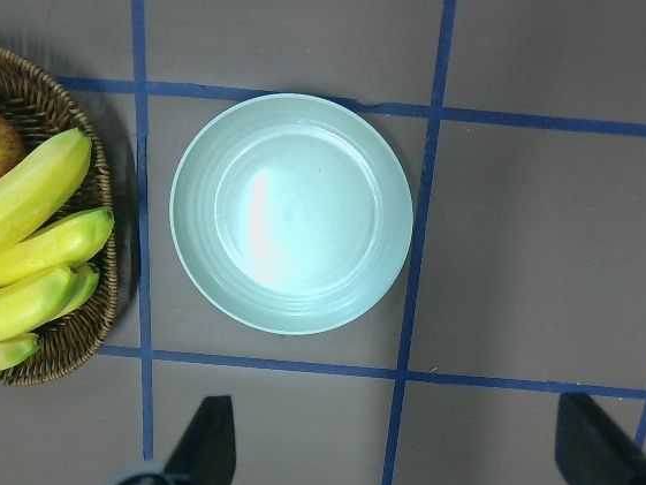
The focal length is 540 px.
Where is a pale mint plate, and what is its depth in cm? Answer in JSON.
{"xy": [291, 207], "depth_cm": 45.5}
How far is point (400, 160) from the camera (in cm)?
44.8
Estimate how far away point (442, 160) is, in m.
0.45
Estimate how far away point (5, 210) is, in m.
0.38
